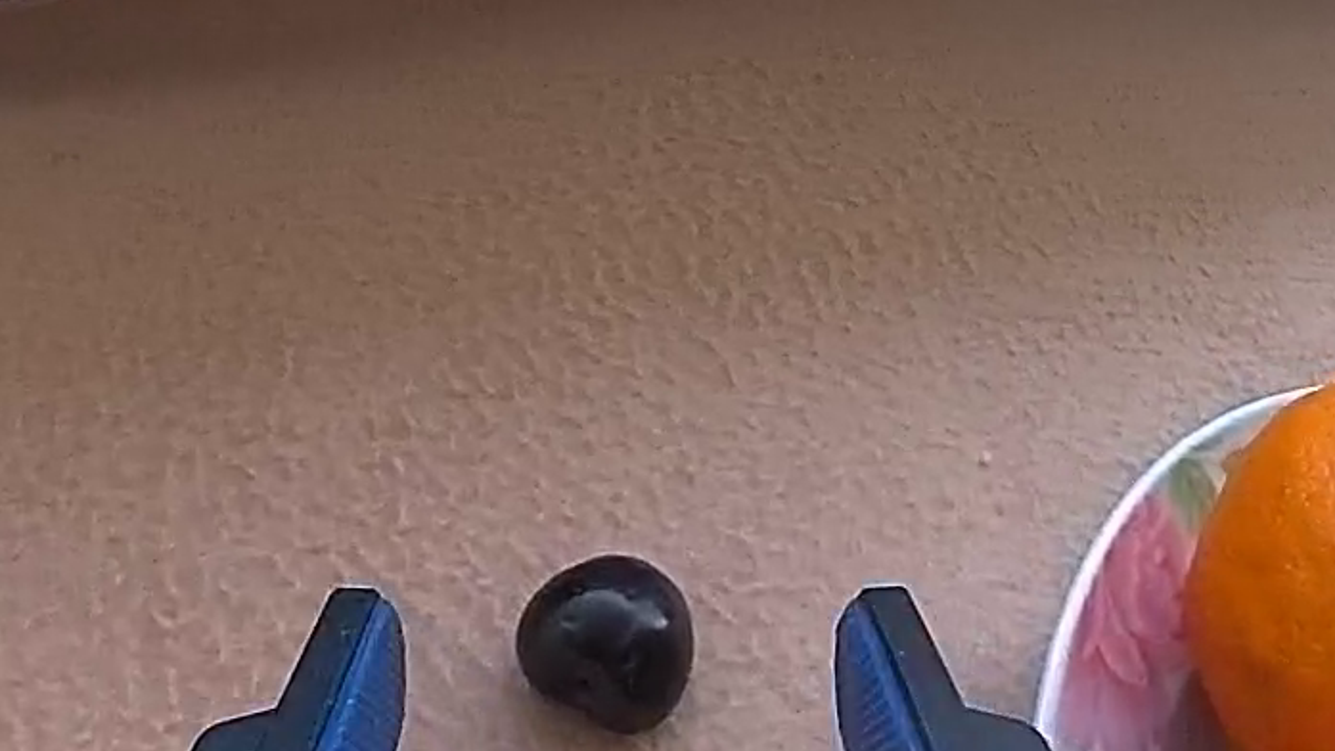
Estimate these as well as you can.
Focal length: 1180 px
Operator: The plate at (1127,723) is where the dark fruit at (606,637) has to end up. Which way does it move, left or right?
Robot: Right.
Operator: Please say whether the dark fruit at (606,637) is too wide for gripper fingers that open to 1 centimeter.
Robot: Yes.
